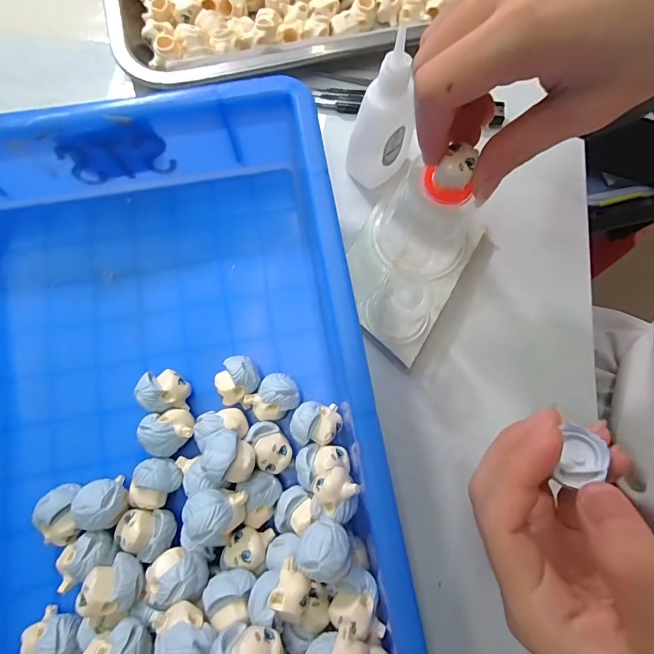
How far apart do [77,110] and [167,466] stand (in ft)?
0.63

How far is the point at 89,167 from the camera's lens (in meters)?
0.25

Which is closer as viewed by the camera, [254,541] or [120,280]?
[254,541]

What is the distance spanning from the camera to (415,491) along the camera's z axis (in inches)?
9.16

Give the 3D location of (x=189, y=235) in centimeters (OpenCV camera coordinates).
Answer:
(-8.9, -5.9, 26.2)

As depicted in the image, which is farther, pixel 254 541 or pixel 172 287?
pixel 172 287

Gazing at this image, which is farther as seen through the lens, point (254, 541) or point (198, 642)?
point (254, 541)

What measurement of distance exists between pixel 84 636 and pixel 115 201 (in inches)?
9.53

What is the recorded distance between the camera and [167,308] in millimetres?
250

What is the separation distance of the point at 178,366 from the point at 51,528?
99 millimetres

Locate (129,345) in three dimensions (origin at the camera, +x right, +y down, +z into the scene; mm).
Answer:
(-120, 11, 246)

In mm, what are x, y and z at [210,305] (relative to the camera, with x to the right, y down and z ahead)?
(-72, -13, 249)

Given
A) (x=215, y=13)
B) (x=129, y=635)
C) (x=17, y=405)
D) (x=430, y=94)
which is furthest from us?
(x=215, y=13)

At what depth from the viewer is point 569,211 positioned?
0.893 ft

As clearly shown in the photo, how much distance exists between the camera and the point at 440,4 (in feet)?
0.96

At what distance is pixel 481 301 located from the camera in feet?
0.84

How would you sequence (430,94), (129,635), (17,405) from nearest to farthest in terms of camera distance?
1. (430,94)
2. (129,635)
3. (17,405)

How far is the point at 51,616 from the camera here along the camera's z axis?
7.84 inches

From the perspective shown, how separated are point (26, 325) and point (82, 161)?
10.4 centimetres

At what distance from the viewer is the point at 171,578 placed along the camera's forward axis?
181 mm

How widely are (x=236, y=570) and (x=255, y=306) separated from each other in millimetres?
140

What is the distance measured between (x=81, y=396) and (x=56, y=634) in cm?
11.5

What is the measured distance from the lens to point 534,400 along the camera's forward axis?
0.783ft
